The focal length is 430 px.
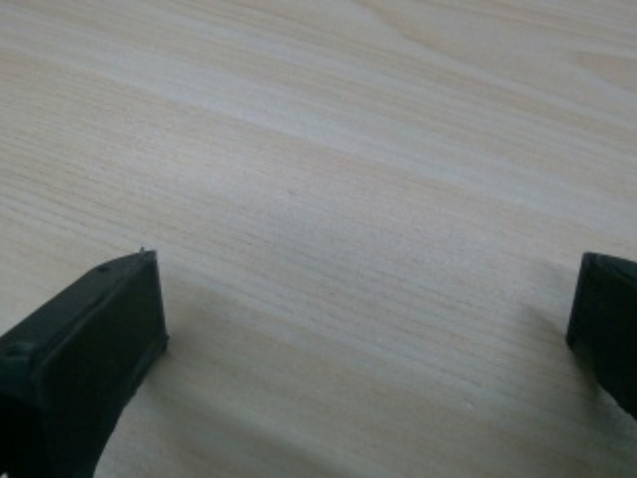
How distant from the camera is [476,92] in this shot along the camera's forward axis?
0.133 m

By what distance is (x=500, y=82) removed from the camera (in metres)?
0.135

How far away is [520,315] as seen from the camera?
10.0 centimetres

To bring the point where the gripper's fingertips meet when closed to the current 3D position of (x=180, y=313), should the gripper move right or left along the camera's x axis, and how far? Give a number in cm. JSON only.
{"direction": "left", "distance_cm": 4.4}

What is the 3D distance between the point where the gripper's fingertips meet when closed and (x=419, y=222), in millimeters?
19

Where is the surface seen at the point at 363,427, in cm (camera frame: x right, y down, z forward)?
(0.9, 3.9, 9.0)

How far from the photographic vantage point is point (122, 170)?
12.2 centimetres

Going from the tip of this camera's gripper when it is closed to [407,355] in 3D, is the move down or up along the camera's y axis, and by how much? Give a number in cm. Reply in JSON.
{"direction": "down", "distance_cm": 2.0}

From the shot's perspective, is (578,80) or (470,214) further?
(578,80)

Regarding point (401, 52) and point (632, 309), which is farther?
point (401, 52)

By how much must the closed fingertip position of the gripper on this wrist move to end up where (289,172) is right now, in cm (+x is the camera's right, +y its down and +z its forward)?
(-1.9, -2.5, 0.8)

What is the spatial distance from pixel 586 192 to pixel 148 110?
0.128 metres

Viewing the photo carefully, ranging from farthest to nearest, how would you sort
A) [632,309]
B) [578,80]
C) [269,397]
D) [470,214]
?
[578,80]
[470,214]
[269,397]
[632,309]

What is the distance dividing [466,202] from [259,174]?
5.7cm

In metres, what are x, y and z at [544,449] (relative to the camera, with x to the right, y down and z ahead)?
(0.047, 0.043, 0.087)

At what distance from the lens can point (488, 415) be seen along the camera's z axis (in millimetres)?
91

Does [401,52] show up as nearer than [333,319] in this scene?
No

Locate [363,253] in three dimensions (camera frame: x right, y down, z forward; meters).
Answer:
(0.011, 0.004, 0.108)

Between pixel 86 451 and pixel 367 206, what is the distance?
0.080 meters

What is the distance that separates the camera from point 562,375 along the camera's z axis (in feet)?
0.309

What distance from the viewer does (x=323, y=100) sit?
0.133 meters

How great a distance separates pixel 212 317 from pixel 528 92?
0.378 ft

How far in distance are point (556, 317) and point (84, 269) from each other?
0.375ft

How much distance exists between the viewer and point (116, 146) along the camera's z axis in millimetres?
126

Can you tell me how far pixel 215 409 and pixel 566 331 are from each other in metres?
0.081

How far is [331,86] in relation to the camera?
135mm

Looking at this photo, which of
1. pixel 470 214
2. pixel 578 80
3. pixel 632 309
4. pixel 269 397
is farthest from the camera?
pixel 578 80
